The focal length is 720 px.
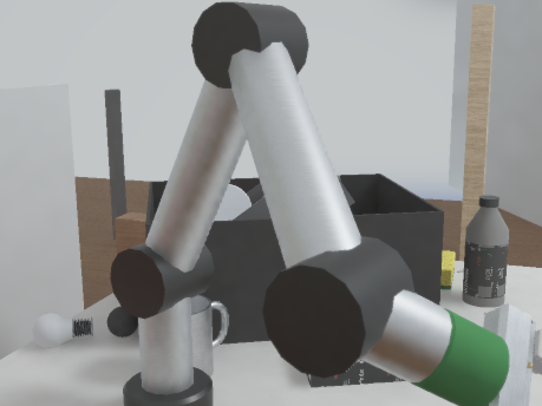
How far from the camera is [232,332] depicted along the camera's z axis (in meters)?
0.963

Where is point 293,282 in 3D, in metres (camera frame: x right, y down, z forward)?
(0.014, 0.050, 0.447)

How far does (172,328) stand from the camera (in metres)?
0.746

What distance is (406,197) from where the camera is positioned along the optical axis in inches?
43.73

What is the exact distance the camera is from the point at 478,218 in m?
1.079

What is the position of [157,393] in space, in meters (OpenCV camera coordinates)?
(-0.119, 0.201, 0.760)

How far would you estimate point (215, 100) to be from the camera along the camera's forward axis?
646 mm

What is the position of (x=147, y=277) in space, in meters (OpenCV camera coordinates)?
(-0.123, 0.075, 0.718)

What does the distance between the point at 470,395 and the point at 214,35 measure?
359 mm

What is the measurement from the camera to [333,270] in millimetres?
435

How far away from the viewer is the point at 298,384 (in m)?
0.852

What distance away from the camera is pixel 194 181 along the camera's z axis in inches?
26.74

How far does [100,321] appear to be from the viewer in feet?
3.466

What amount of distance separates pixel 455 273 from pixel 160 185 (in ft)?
1.757
